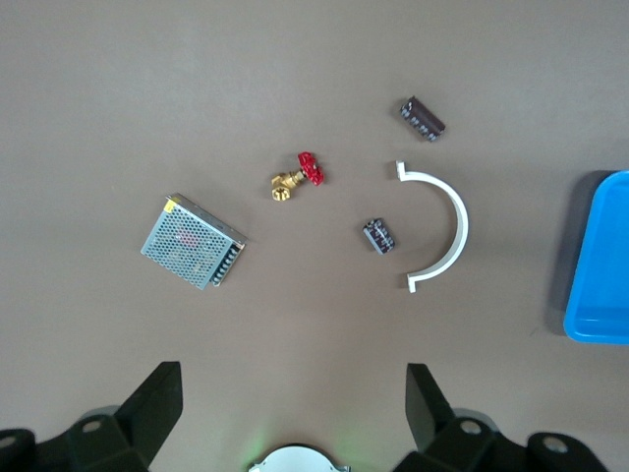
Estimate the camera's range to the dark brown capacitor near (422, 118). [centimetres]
50.7 cm.
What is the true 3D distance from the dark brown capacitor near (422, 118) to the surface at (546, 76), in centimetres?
18.0 cm.
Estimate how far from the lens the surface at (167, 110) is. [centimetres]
54.6 cm.
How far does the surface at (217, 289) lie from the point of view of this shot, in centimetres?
62.5 cm.
